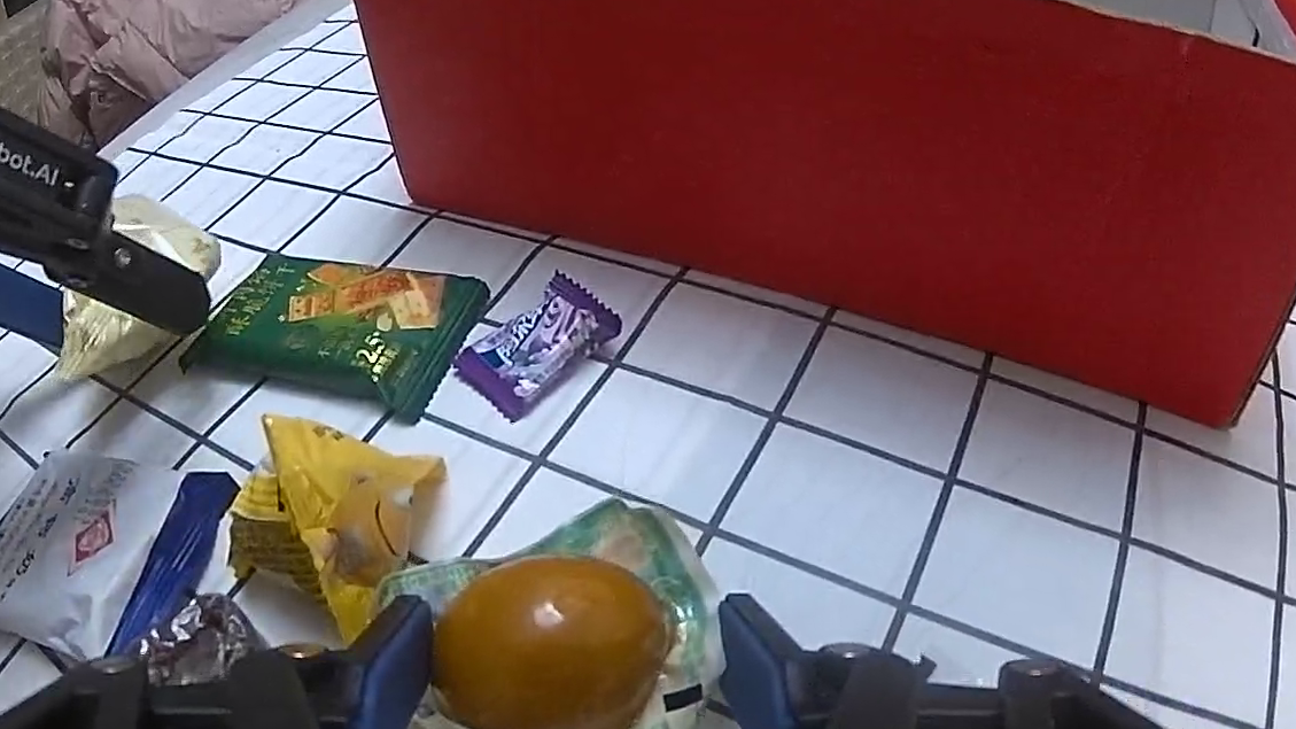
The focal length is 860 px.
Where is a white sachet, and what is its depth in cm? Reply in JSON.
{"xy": [62, 551], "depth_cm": 18.8}
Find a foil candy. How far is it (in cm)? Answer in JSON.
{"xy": [200, 637], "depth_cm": 15.3}
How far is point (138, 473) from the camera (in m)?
0.205
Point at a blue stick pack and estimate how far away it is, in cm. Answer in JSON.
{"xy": [171, 568], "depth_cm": 19.0}
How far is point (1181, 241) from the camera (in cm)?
15.9
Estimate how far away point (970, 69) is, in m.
0.160
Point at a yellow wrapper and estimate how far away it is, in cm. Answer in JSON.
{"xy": [338, 517], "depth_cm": 16.3}
